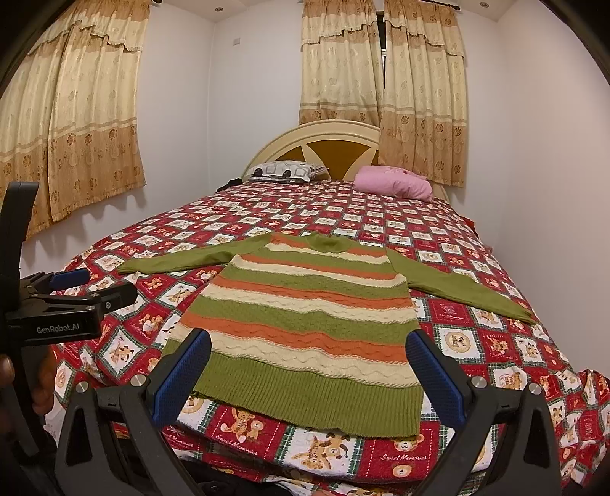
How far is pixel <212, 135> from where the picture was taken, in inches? 85.2 in
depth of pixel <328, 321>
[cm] 37.4 cm
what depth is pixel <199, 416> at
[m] 0.233 m
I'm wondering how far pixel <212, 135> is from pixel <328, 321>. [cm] 258.0 cm
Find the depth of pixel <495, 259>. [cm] 70.1 cm
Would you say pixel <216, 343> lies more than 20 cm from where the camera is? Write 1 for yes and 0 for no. 1
